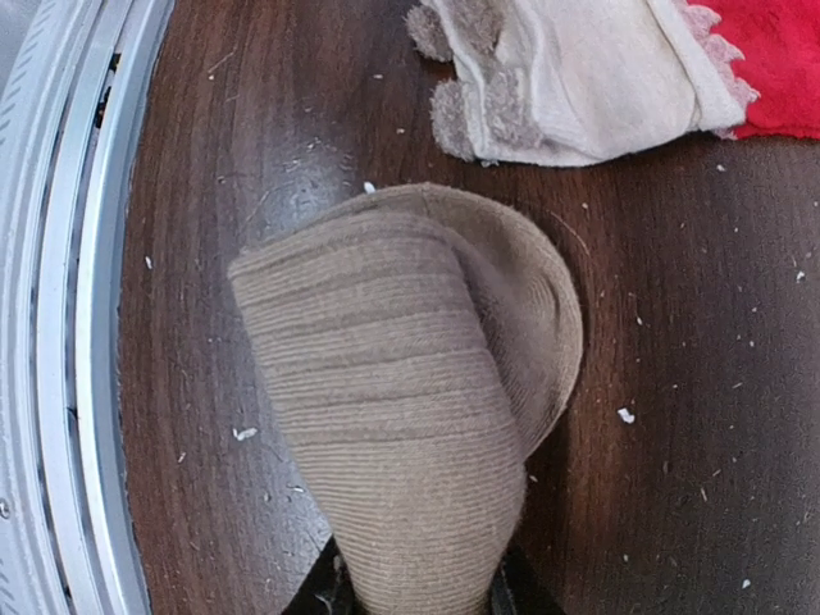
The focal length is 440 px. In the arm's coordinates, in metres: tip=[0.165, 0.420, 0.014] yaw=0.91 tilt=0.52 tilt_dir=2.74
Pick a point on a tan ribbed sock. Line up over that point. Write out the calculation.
Tan ribbed sock: at (414, 320)
Going straight down, the gripper lands at: (422, 539)
Gap right in the image ≈ 0.003 m
Gap up in the image ≈ 0.049 m
Image right, in the arm's axes = (cos(yaw), sin(yaw)) = (cos(0.91), sin(0.91)) = (0.614, 0.790)
Image up, in the arm's axes = (-sin(yaw), cos(yaw)) = (-0.790, 0.614)
Move = gap right * image right + gap up * image up = 0.003 * (0.614, 0.790) + 0.049 * (-0.790, 0.614) = (-0.037, 0.032) m
Target = tip + move = (0.165, 0.420) + (-0.037, 0.032) = (0.128, 0.452) m
Length of the move = sqrt((-0.037)^2 + 0.032^2) = 0.049 m
Lined up before the move (within 0.02 m)? 0.049 >= 0.02, so no
